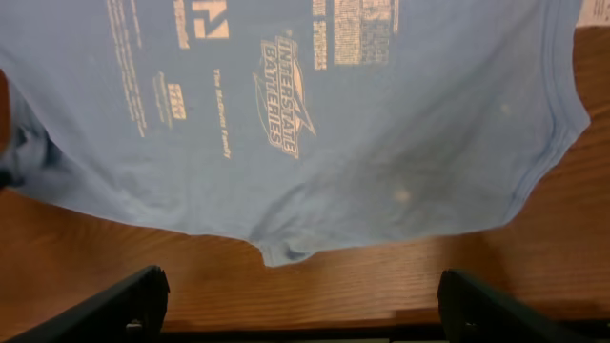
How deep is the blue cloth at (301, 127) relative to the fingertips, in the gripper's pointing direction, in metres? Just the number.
0.246
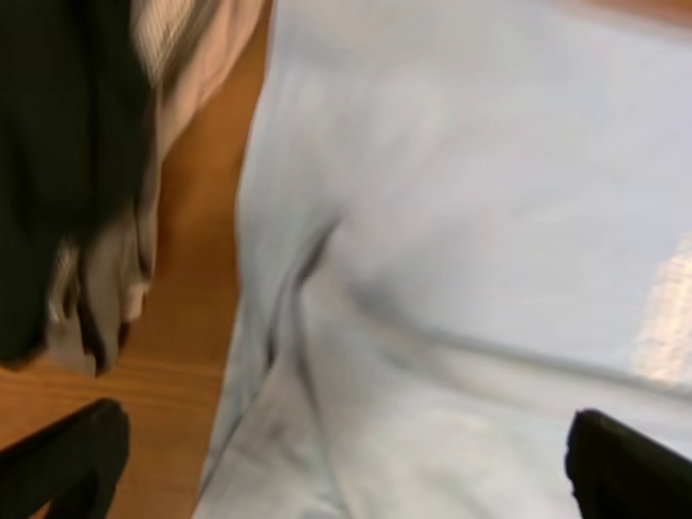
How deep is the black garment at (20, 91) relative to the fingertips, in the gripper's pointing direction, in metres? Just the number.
0.073
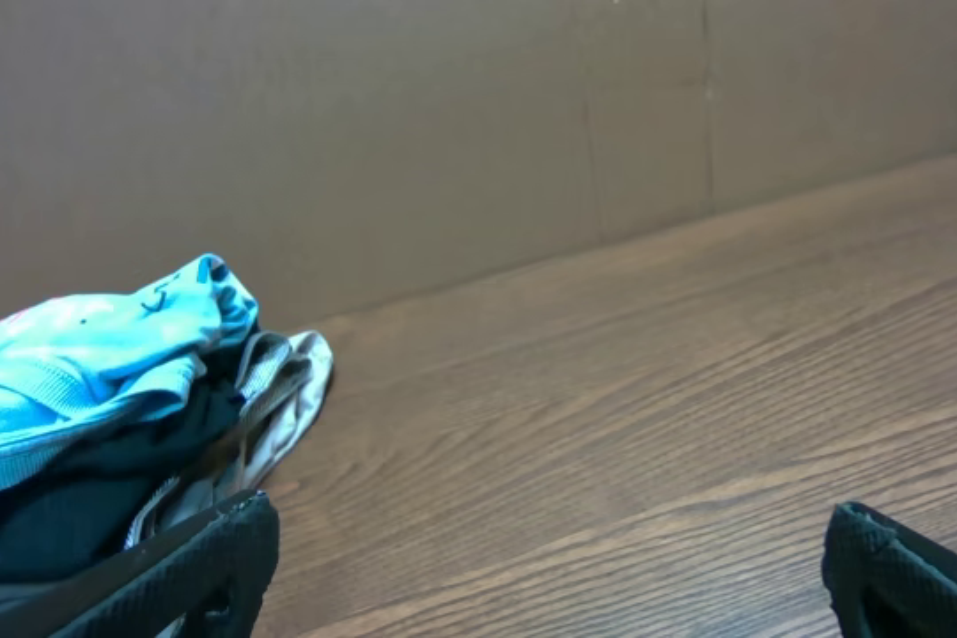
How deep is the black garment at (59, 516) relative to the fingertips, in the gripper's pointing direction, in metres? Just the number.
0.117
